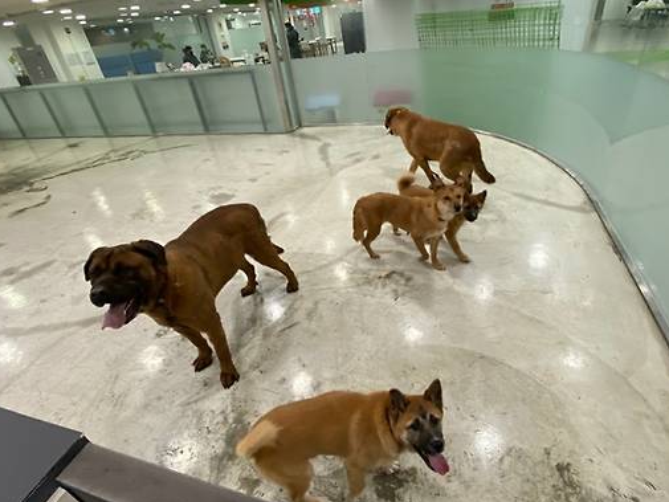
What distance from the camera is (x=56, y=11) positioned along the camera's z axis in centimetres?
767

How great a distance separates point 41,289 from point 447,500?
11.7ft

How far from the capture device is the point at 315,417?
54.3 inches

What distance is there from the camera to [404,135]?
3807mm

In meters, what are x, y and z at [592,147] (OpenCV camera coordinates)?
(2.53, -1.01, 3.41)

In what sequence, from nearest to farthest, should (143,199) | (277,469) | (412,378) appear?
(277,469), (412,378), (143,199)

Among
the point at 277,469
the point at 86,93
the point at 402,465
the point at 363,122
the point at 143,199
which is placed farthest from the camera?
the point at 86,93

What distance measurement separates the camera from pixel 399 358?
2146 mm

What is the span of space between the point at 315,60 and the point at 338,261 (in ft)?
15.3

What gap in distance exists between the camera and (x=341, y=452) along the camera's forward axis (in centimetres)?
141

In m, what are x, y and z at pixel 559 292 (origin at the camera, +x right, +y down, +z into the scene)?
(1.54, 0.28, 2.43)

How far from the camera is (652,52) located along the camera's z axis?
8.01ft

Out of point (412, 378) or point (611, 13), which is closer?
point (412, 378)

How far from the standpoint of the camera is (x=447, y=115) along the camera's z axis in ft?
18.4

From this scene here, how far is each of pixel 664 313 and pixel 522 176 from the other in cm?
220

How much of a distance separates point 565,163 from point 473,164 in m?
1.44

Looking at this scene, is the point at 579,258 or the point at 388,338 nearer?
the point at 388,338

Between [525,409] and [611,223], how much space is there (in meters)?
2.08

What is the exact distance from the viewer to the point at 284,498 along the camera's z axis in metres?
1.65

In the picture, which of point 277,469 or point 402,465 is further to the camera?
point 402,465

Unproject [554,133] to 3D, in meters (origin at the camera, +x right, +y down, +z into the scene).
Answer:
(2.59, -1.39, 4.14)

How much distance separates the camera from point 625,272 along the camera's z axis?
99.5 inches

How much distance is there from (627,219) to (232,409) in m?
3.09
